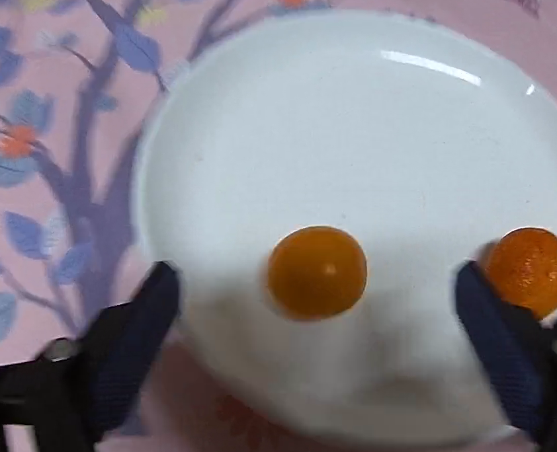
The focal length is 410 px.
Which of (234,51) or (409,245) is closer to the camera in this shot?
(409,245)

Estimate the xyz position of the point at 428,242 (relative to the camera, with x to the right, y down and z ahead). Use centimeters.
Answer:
(7.5, 1.0, 19.6)

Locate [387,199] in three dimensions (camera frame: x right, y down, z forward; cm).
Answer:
(5.7, -1.3, 20.7)

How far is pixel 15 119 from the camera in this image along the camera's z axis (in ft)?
0.71

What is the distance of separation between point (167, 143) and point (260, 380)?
11.5 cm

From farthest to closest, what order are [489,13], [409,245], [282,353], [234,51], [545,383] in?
[489,13] → [234,51] → [409,245] → [282,353] → [545,383]

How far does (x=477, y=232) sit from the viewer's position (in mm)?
199

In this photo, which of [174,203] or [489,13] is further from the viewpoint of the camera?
[489,13]

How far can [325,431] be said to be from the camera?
125mm

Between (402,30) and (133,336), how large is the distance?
0.813 ft

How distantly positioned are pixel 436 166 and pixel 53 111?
237 mm

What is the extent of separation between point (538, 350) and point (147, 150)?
16.7 cm

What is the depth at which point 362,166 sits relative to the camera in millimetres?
216

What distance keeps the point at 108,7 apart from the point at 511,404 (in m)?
0.34

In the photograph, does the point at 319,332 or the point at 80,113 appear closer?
the point at 319,332

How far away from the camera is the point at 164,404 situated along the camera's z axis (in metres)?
0.15

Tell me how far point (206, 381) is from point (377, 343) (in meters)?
0.07

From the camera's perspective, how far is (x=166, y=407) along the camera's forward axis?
0.508ft

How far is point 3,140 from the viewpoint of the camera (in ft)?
0.69

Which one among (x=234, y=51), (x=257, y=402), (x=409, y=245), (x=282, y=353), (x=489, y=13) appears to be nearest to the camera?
(x=257, y=402)

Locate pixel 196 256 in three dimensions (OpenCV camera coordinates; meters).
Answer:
(-0.035, 0.013, 0.173)

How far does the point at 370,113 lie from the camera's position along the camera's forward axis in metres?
0.23

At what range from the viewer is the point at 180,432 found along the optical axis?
5.92 inches
